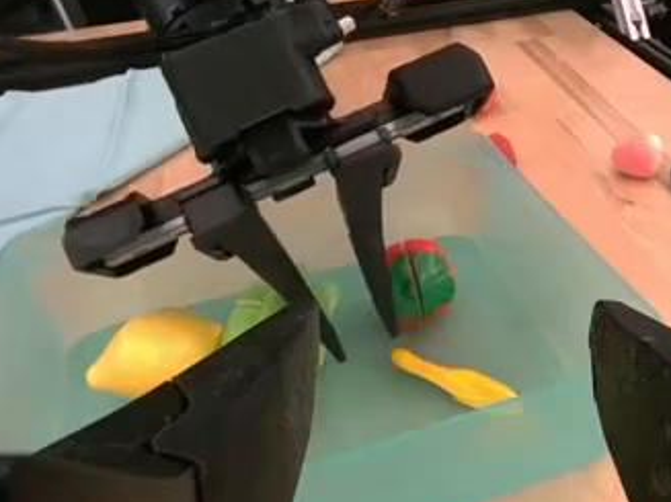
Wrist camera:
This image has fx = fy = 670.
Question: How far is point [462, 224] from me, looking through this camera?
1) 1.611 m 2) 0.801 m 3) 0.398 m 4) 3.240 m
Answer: 3

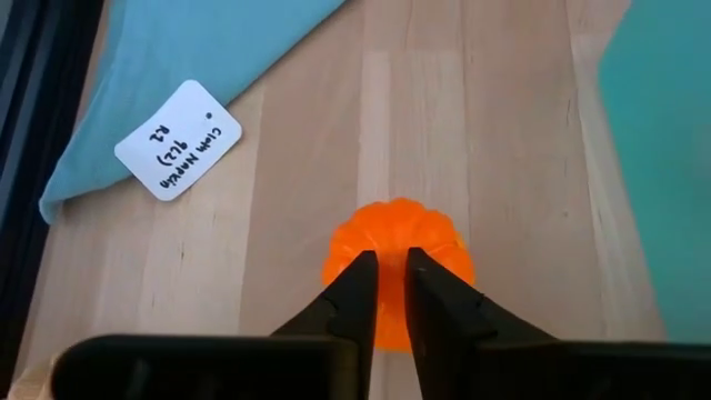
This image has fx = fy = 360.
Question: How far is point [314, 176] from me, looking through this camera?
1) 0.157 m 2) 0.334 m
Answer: 1

